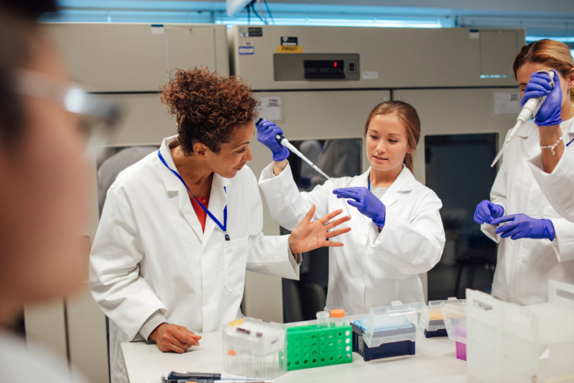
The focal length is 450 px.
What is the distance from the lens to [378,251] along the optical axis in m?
1.62

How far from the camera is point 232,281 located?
1522 millimetres

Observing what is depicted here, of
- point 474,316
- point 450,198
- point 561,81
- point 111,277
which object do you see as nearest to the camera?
point 474,316

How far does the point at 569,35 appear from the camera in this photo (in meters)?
3.72

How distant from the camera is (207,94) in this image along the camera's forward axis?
4.71 ft

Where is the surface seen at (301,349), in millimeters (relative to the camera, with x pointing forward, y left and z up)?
(1171, -37, -405)

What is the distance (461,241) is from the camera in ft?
8.49

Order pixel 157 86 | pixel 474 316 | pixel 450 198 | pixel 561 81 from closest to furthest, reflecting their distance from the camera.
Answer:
1. pixel 474 316
2. pixel 561 81
3. pixel 157 86
4. pixel 450 198

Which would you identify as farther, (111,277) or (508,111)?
(508,111)

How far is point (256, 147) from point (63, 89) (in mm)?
1875

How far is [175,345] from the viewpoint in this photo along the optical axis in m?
1.25

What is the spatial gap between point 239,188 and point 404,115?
720 mm

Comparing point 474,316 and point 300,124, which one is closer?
point 474,316

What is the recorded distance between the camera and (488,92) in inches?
99.4

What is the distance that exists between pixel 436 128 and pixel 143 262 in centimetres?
171

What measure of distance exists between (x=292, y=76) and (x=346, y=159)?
0.50m

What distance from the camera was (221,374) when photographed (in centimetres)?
109

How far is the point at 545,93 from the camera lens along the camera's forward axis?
1.46m

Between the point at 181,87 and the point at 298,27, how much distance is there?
0.95m

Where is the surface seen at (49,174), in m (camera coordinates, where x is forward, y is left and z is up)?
(0.33, 0.18, 0.01)

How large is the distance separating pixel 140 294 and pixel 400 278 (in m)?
0.95

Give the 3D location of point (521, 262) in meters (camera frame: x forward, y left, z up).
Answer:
(1.75, -0.89, -0.27)

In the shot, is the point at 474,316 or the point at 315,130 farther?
the point at 315,130
